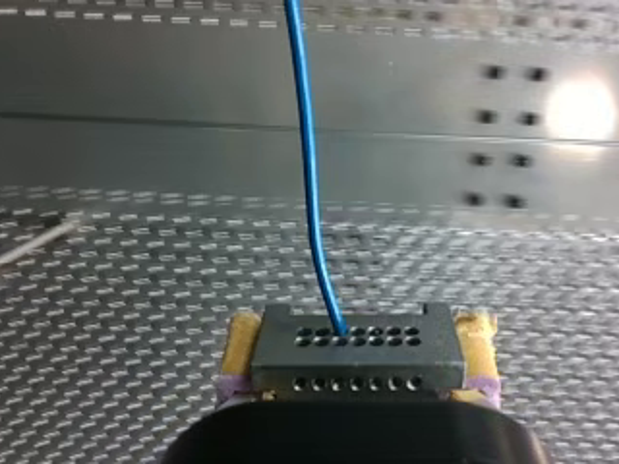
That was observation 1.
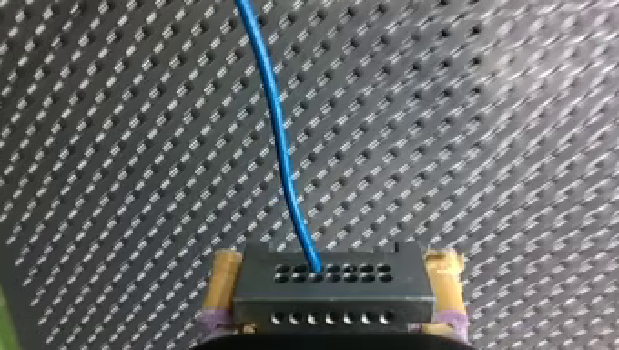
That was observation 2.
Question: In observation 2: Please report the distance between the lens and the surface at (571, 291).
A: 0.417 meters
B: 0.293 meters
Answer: A

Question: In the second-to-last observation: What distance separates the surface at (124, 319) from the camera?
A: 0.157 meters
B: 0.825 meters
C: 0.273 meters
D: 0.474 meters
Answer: D

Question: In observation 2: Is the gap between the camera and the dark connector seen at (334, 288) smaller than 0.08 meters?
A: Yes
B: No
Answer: B

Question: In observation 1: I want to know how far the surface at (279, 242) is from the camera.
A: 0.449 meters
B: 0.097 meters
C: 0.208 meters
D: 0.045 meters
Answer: A

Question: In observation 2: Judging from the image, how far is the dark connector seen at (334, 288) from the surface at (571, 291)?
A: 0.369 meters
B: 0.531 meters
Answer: A

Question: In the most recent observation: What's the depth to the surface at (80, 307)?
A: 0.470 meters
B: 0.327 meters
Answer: A

